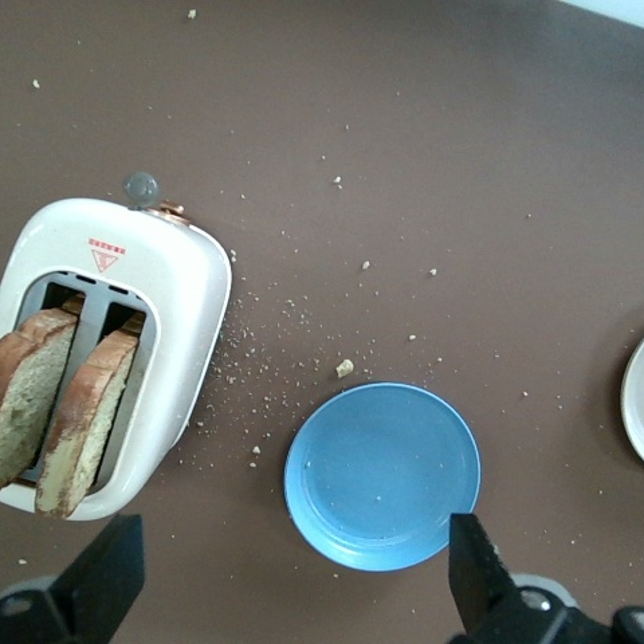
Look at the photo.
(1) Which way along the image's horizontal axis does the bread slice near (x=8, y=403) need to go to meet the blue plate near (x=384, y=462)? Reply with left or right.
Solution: right
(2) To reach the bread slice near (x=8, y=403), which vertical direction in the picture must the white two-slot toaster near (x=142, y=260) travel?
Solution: down
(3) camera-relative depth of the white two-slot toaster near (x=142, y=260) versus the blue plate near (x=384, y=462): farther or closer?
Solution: closer
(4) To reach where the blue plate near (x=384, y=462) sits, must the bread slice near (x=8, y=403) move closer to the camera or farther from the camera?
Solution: farther
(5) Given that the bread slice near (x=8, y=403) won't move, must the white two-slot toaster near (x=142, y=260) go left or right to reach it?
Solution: left
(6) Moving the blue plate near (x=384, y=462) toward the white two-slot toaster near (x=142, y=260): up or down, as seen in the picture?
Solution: up
